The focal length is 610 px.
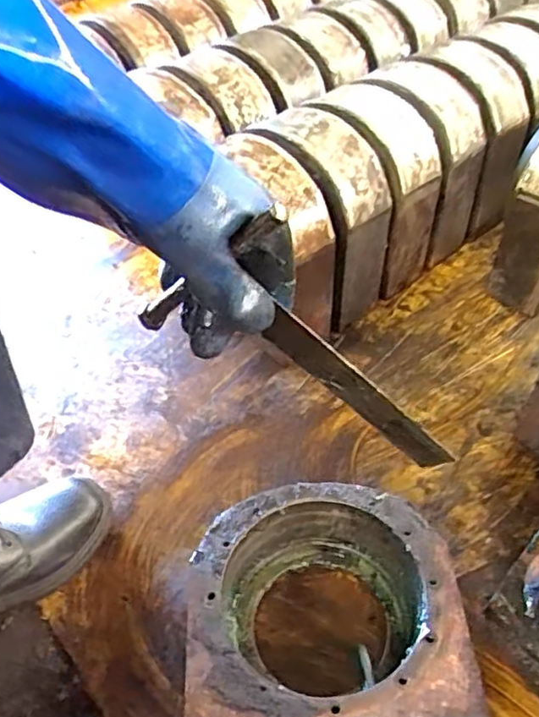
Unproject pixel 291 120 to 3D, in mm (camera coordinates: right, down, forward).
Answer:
(26, -276, 748)

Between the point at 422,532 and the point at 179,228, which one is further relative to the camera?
the point at 422,532

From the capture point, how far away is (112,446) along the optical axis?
2.358 ft

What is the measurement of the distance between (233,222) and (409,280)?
0.571 m

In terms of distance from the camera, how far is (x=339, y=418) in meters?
0.729

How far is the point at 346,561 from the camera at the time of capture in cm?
59.3

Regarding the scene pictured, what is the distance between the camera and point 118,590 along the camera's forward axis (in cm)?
59.4

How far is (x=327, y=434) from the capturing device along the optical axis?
0.719 m

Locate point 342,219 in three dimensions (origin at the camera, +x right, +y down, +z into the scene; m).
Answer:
(0.083, -0.157, 0.715)

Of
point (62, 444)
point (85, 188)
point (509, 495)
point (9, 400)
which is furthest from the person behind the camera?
point (62, 444)

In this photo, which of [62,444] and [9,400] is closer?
[9,400]

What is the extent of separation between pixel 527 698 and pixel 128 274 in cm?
74.3

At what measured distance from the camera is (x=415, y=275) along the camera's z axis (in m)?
0.880

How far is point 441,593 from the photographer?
0.480 meters

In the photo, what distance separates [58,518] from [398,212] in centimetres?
51.9

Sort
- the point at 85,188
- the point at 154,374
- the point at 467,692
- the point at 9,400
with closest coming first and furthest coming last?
the point at 85,188, the point at 467,692, the point at 9,400, the point at 154,374

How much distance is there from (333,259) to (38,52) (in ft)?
1.600

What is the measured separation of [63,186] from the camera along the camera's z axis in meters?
0.323

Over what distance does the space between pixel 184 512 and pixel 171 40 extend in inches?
26.94

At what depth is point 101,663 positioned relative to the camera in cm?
54.7

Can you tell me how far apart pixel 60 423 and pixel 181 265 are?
463 mm

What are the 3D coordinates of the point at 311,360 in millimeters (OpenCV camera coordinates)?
(29, 2, 415)

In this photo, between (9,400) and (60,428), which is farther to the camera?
(60,428)
